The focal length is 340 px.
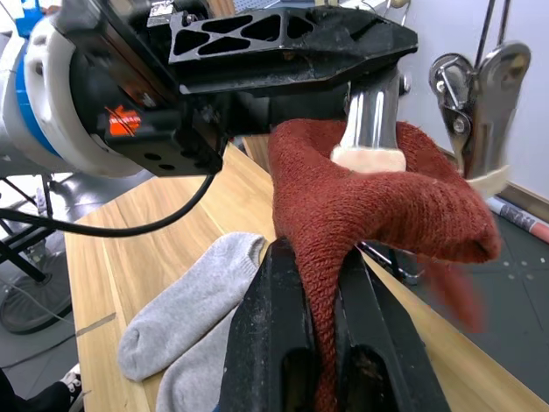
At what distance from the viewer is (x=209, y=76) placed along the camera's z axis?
0.108m

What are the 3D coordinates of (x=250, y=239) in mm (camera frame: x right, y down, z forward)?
(-26, 37, 377)

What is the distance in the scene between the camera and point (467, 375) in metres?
0.239

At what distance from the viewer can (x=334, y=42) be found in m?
0.094

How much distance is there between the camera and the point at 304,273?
6.7cm

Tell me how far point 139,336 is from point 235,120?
0.256 m

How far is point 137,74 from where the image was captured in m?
0.105

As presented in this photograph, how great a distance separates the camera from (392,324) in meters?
0.061

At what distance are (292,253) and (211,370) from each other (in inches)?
9.68

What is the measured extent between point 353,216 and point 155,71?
7.8 centimetres

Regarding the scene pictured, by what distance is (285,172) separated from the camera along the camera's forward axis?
0.098 m

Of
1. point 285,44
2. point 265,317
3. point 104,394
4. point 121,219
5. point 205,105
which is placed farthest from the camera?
point 121,219

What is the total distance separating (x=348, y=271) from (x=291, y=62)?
64 millimetres

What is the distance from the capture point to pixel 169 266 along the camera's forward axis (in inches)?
15.70

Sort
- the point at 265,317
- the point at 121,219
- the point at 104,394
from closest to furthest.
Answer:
the point at 265,317 < the point at 104,394 < the point at 121,219

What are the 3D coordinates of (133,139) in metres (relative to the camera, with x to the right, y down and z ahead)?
(-0.051, -0.024, 0.123)

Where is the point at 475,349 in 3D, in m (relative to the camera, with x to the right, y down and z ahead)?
(0.149, 0.106, 0.249)

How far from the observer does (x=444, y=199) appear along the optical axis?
75mm

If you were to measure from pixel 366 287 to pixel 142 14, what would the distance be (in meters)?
0.111

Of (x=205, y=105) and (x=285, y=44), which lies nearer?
(x=285, y=44)

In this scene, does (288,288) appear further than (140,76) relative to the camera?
No

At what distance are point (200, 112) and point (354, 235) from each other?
0.083 meters

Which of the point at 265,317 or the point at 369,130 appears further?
the point at 369,130
